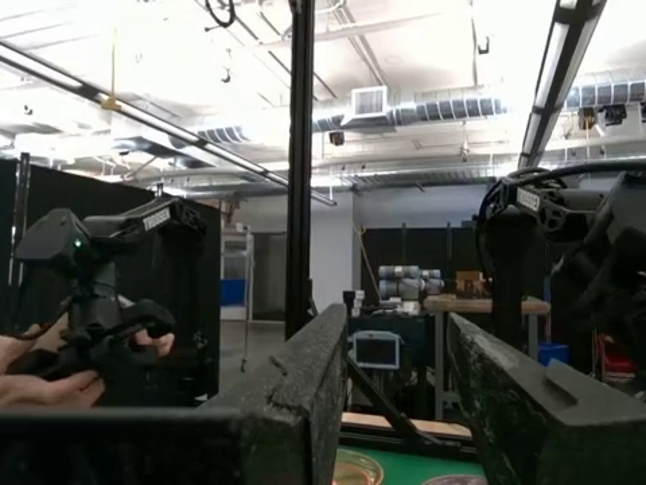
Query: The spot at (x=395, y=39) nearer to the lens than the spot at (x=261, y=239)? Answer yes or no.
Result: yes
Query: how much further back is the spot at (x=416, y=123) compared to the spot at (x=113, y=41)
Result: approximately 1.8 feet
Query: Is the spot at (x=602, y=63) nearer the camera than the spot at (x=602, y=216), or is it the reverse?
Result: the spot at (x=602, y=216)
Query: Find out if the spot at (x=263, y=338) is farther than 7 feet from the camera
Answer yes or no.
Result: yes
